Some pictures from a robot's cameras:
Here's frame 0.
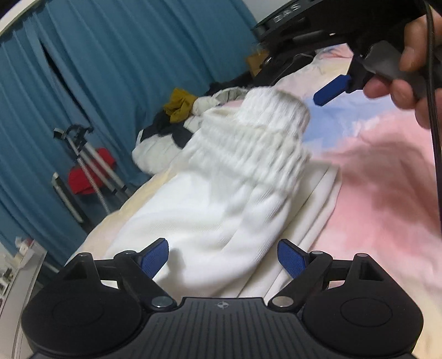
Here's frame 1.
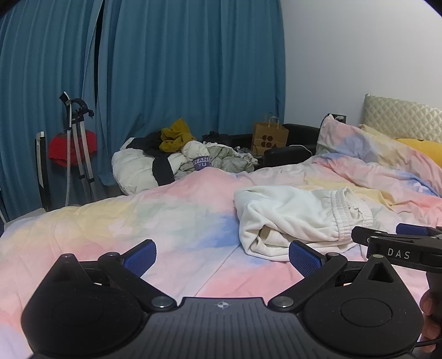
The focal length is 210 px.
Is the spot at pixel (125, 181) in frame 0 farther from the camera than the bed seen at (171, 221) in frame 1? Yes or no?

Yes.

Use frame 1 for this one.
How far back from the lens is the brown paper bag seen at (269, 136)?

About 1.86 m.

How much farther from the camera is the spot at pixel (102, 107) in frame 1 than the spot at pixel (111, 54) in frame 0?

0.19 m.

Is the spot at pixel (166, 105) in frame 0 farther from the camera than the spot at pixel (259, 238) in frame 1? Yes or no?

Yes.

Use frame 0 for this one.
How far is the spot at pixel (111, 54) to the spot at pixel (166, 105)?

About 0.69 m.

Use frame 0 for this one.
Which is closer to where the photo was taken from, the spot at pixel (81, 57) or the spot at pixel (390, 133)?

The spot at pixel (390, 133).

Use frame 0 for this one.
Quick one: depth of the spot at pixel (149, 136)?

About 1.29 m.

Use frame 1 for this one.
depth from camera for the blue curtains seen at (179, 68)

About 1.54 m.

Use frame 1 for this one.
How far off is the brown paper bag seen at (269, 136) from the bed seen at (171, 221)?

About 1.54 m.

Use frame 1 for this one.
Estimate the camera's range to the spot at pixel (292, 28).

About 1.63 m.

